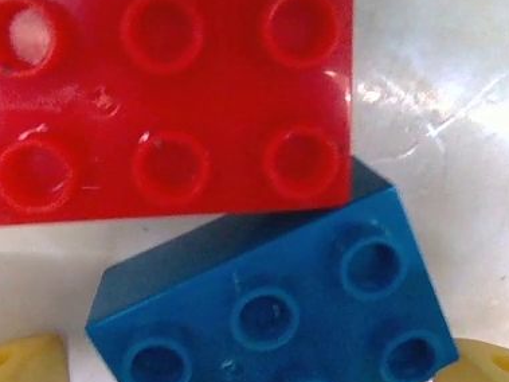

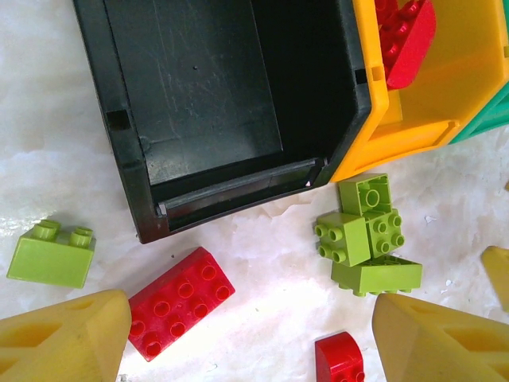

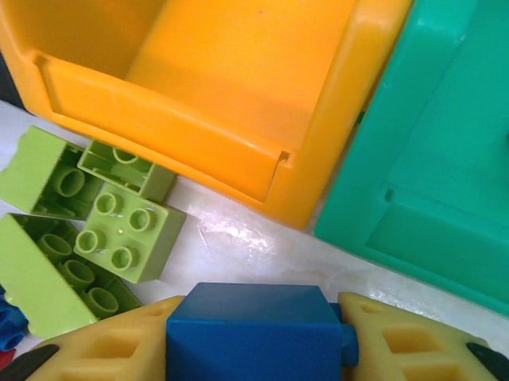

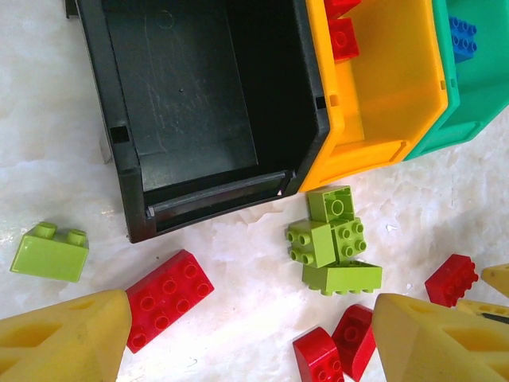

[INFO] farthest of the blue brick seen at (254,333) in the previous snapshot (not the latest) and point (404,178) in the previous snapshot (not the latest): point (404,178) in the previous snapshot (not the latest)
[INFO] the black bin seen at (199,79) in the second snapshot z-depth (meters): 0.20
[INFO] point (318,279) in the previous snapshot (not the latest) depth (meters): 0.13
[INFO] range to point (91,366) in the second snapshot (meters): 0.07
